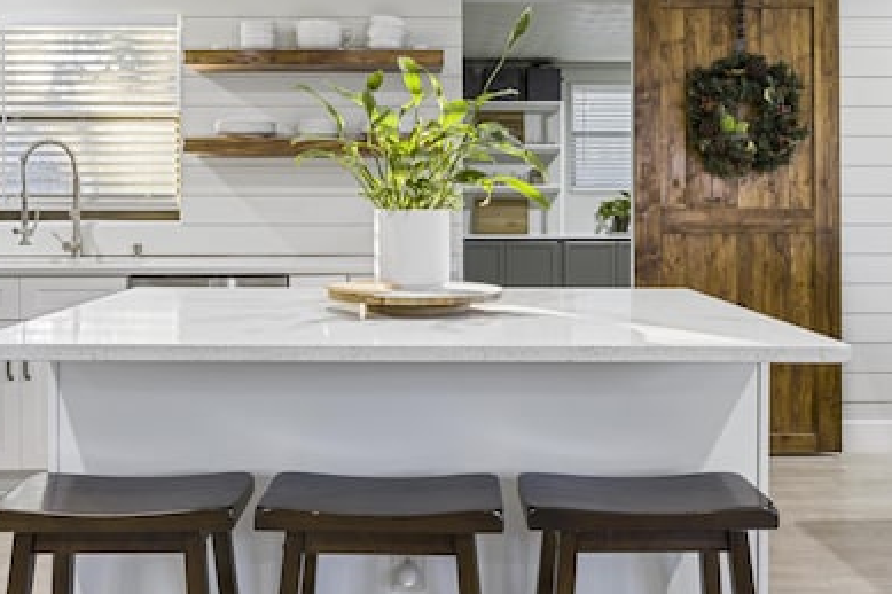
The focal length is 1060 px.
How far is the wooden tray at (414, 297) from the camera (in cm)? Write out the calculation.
Edges: (327, 297), (499, 297)
Real size ≈ 39.4 cm
Apparent size = 499 − 327 = 172 px
Depth = focal length × real size / apparent size = 1060 × 39.4 / 172 = 242.8 cm
